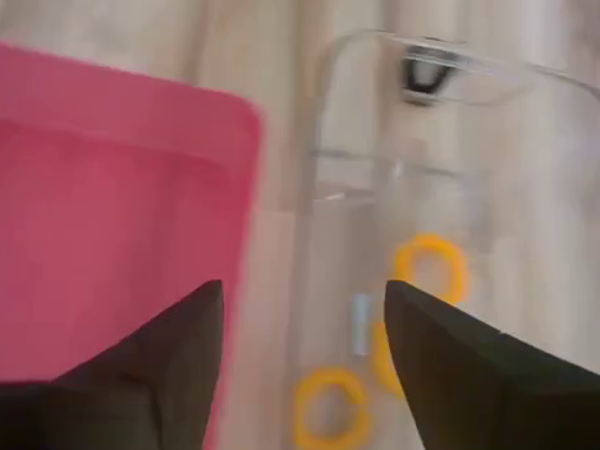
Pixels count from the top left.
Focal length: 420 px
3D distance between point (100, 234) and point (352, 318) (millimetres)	167
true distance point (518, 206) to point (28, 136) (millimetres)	347
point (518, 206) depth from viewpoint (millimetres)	327
